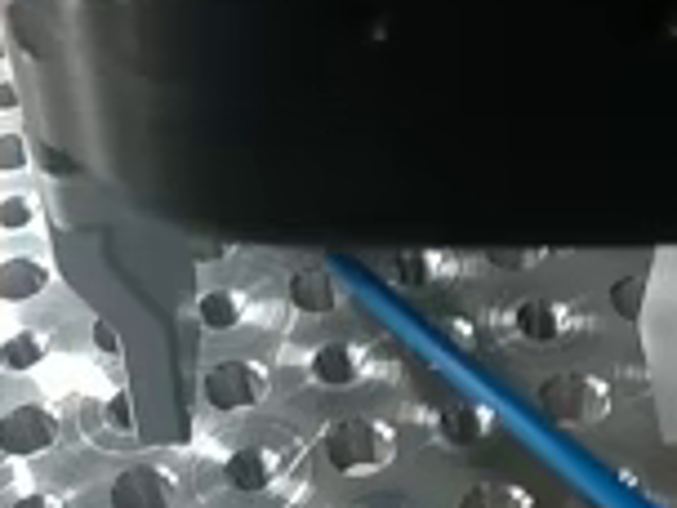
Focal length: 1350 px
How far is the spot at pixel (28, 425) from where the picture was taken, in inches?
7.2 inches, roughly.

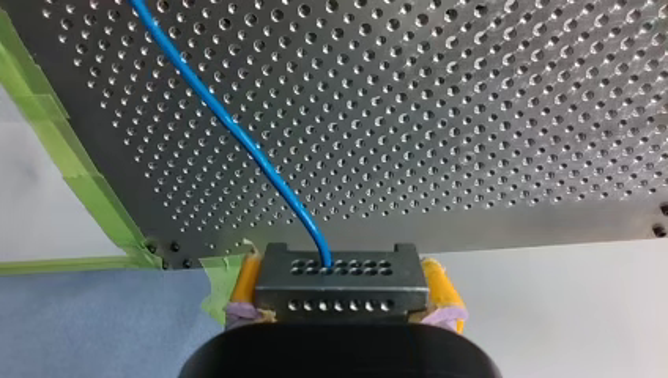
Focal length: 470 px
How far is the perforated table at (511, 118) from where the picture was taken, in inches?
15.2 inches, roughly.

